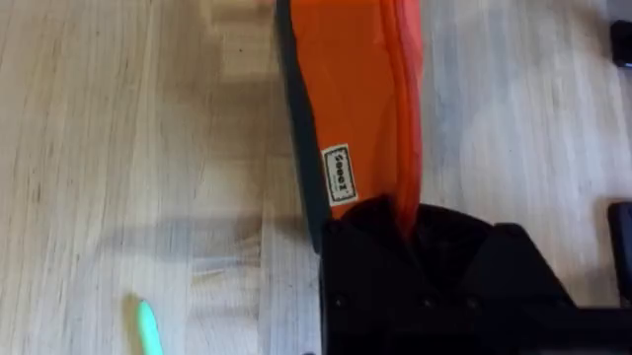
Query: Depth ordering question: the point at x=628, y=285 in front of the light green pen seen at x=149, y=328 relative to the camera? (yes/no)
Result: No.
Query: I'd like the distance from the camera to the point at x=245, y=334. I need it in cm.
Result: 24.4 cm.
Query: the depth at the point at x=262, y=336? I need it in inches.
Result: Approximately 9.7 in.
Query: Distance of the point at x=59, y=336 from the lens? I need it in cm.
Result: It's roughly 22.7 cm from the lens.
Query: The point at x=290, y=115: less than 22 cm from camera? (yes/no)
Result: No.
